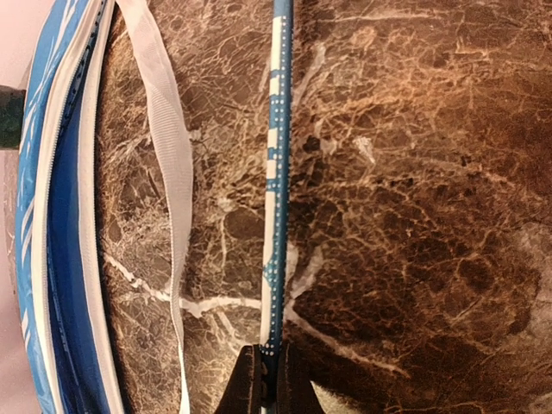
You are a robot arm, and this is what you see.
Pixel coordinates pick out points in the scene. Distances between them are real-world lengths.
From point [73, 206] to point [69, 32] it is 140mm.
Measured from the camera, the closer of point [69, 32] and point [433, 51] is point [433, 51].
Depth-wise, point [256, 102] exceeds point [423, 121] by 30mm.
The picture puts point [327, 285] at a depth of 89mm.
Point [89, 35] is at a depth of 158mm.
The distance separating point [256, 102] and point [89, 35] is roughly 158mm.
In this image, the depth of point [73, 206] is roughly 170mm.
